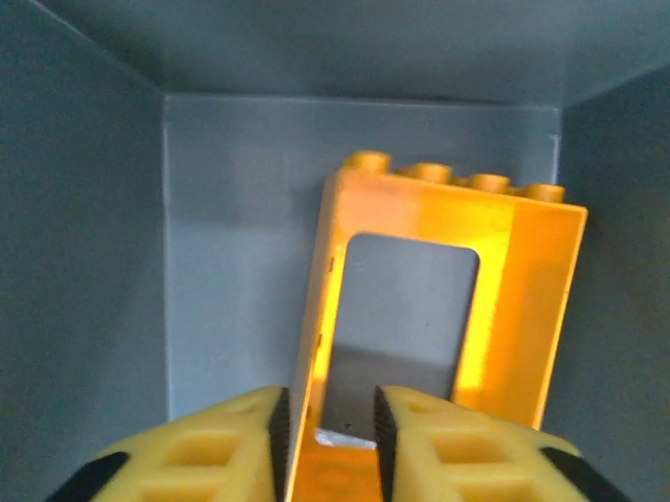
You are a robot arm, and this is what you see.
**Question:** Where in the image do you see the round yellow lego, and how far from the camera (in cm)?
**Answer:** I can't spot any round yellow lego.

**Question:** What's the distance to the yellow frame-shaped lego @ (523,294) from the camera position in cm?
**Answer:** The yellow frame-shaped lego @ (523,294) sits about 12.3cm away.

